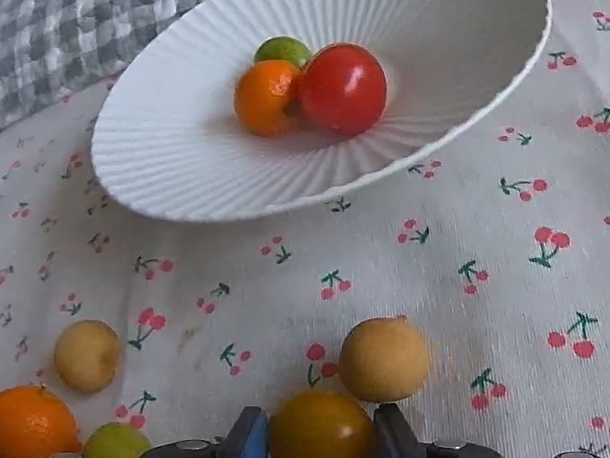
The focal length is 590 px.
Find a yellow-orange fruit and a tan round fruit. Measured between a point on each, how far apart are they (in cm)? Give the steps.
Yellow-orange fruit: at (322, 441), depth ≈ 13.2 cm
Tan round fruit: at (385, 358), depth ≈ 15.8 cm
Offset across the image ≈ 2.3 cm
Depth offset = 15.8 − 13.2 = 2.6 cm
Distance = √(offset across the image² + depth offset²) = √(2.3² + 2.6²) = 3.5 cm
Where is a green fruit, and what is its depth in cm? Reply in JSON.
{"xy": [115, 447], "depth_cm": 17.7}
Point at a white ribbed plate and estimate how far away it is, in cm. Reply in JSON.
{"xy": [196, 144], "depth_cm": 26.5}
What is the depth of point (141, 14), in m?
0.36
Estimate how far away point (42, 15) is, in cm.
38.5
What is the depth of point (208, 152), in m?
0.26
